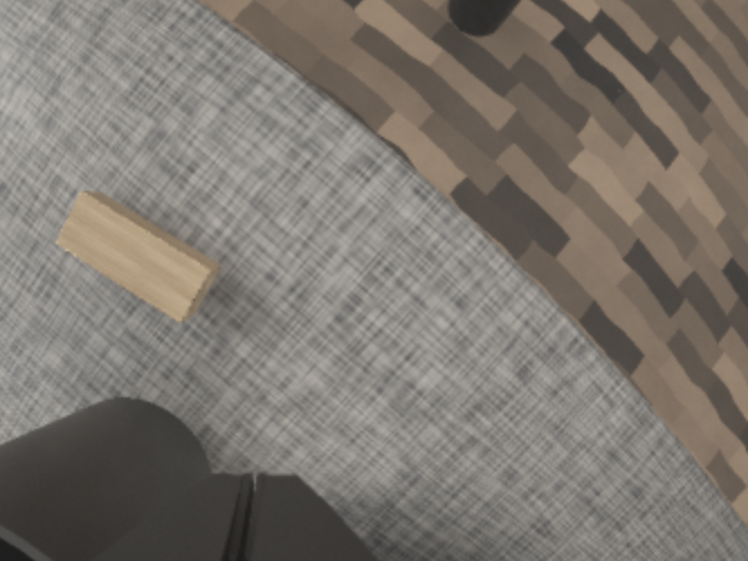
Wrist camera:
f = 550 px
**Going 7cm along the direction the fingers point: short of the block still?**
Yes

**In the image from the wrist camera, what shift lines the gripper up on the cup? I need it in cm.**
Left 4.8cm, then down 0.4cm

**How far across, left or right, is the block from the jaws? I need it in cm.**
Left 4.5cm

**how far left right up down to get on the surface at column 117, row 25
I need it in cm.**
Left 6.0cm, then up 11.6cm

